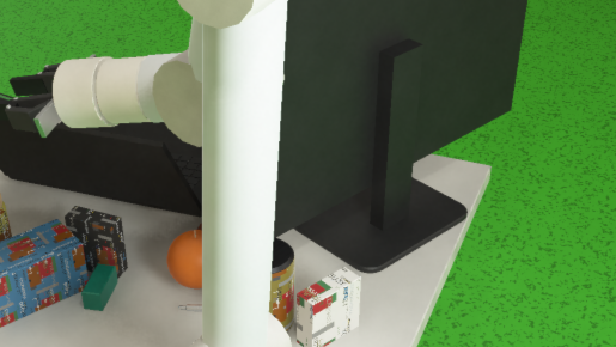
* **proximity winner the spot at (x=177, y=140) vs the box seen at (x=98, y=237):** box seen at (x=98, y=237)
* **the monitor seen at (x=396, y=78) observed depth (cm):** 122
* **the box seen at (x=98, y=237)–the spot at (x=177, y=140) distance (cm):** 35
* **3D dist the monitor seen at (x=396, y=78) to the spot at (x=324, y=134) (cm):** 12
* **the spot at (x=486, y=148) depth from viewpoint (cm):** 285
* **estimated 3D distance, the spot at (x=487, y=53) to the spot at (x=486, y=148) (cm):** 149
* **direct distance the spot at (x=311, y=205)–the spot at (x=409, y=168) (cm):** 17
* **the spot at (x=487, y=53) vs the spot at (x=324, y=134) closest:** spot at (x=324, y=134)
